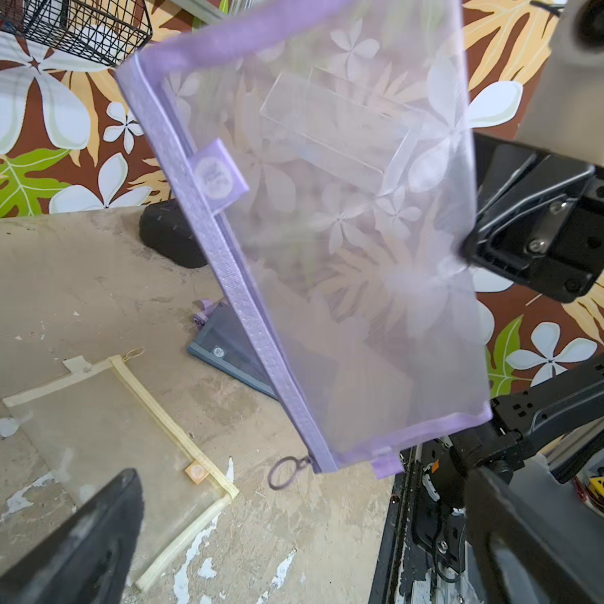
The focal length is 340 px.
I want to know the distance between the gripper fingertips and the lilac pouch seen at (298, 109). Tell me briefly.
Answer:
The lilac pouch lies roughly 12.2 cm from the fingertips.
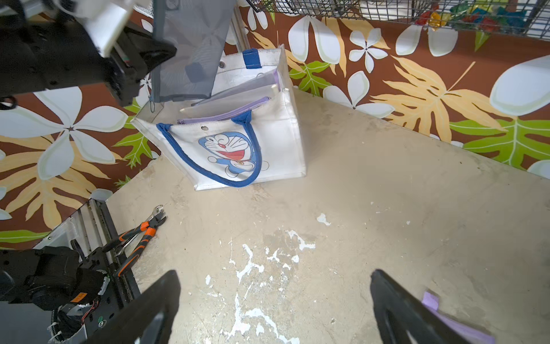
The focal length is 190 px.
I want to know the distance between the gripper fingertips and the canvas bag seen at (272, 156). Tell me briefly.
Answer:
The canvas bag lies roughly 36.5 cm from the fingertips.
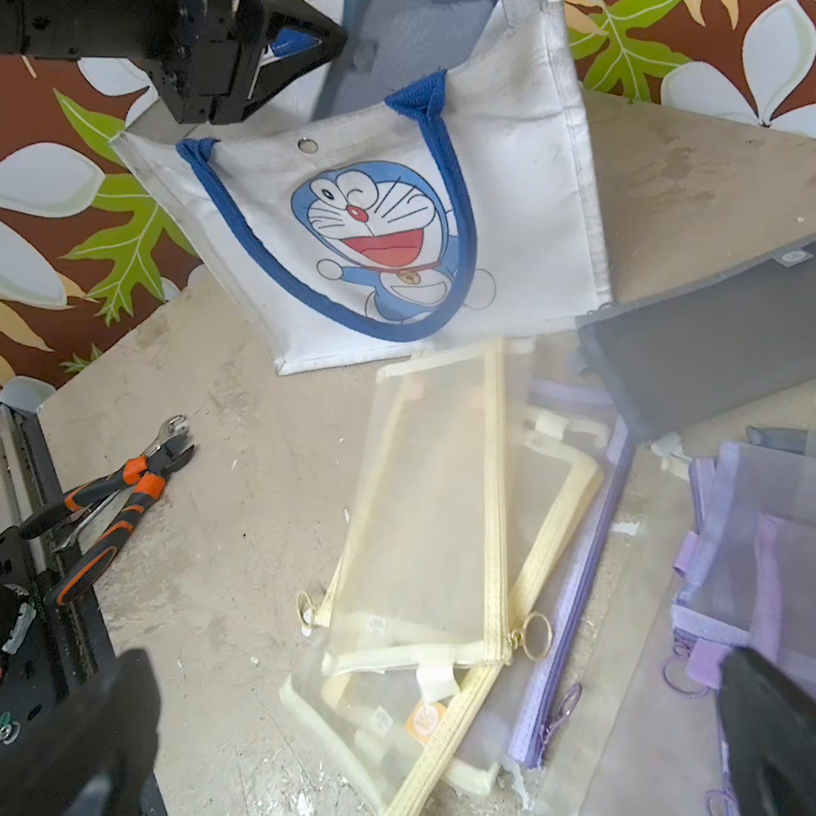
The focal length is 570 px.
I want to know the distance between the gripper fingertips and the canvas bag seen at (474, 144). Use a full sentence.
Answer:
The canvas bag seen at (474, 144) lies roughly 31.0 cm from the fingertips.
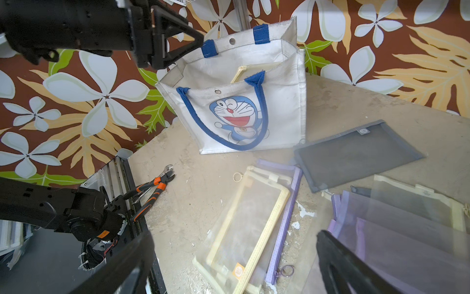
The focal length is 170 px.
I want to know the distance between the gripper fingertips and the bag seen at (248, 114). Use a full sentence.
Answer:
The bag seen at (248, 114) lies roughly 30.7 cm from the fingertips.
